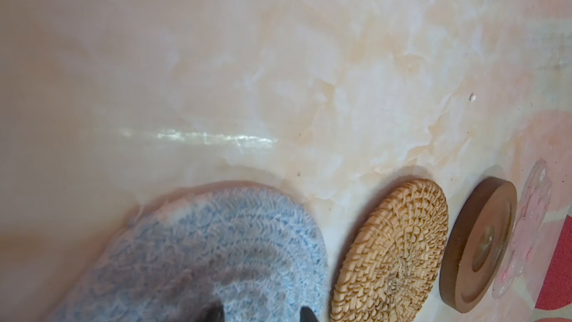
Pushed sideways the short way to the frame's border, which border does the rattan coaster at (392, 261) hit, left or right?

right

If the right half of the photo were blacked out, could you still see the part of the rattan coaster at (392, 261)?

no

